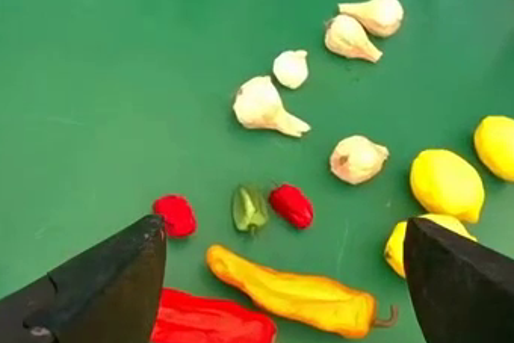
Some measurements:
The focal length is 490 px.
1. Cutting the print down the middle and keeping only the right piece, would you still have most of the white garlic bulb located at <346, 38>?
yes
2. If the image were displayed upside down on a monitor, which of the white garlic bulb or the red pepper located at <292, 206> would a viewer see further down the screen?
the white garlic bulb
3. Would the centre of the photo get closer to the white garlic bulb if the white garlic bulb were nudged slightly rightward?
no
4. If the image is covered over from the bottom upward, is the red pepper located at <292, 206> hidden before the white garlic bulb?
yes
